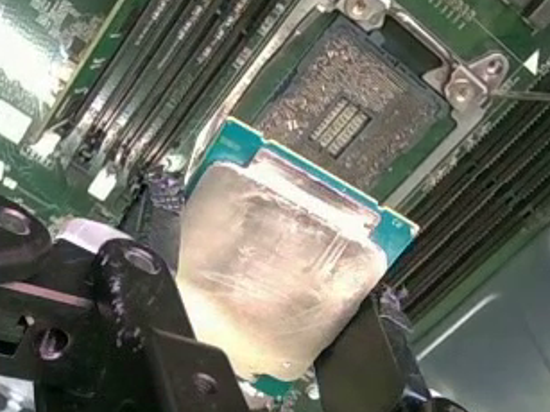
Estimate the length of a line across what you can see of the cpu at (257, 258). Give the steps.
Actual size ≈ 4.1 cm
Edge pixels: (182, 213), (351, 315)
Size in pixels = √((351 - 182)² + (315 - 213)²) = 197 px
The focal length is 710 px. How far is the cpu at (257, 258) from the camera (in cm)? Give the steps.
Distance = focal length · actual size / size in pixels = 710 · 4.1 / 197 = 14.8 cm
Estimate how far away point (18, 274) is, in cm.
10.0
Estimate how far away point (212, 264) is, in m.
0.143
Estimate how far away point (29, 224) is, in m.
0.106
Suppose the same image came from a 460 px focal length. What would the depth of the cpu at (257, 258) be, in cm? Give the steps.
Distance = focal length · actual size / size in pixels = 460 · 4.1 / 197 = 9.6 cm
